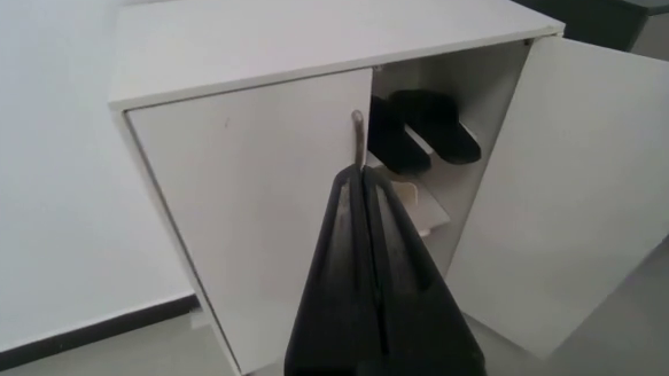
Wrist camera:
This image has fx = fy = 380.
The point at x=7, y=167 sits 64.0 cm from the camera.
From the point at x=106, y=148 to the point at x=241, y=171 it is 39.8 cm.
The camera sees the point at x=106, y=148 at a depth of 67.8 cm.
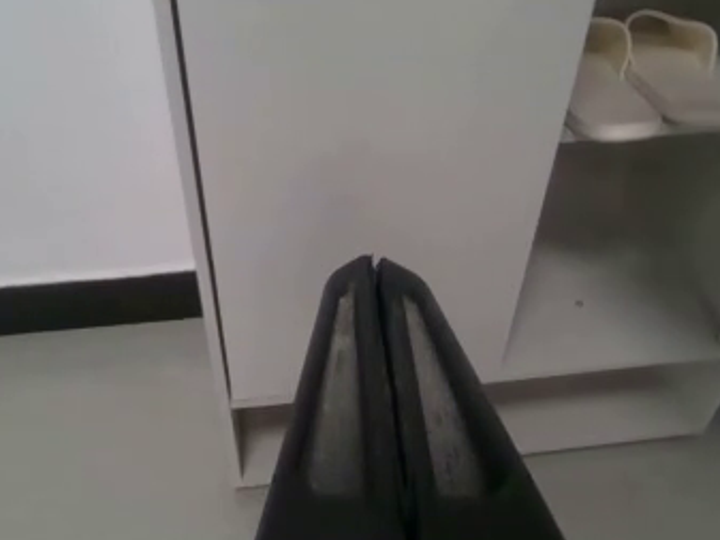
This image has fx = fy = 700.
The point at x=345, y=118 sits 46.8 cm from the camera.
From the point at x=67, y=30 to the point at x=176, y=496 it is 49.9 cm.
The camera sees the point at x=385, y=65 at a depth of 45.1 cm.
